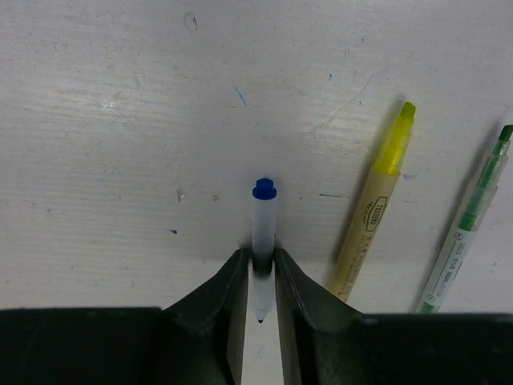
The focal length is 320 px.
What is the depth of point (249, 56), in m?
0.103
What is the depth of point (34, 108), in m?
0.112
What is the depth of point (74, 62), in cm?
10.4
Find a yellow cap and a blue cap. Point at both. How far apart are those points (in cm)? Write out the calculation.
Yellow cap: pixel (389, 160), depth: about 11.6 cm
Blue cap: pixel (264, 192), depth: about 12.5 cm
Offset in the image plane: about 4.7 cm
Depth offset = 12.5 - 11.6 = 0.9 cm
Distance = sqrt(offset in the image plane^2 + depth offset^2) = sqrt(4.7^2 + 0.9^2) = 4.8 cm
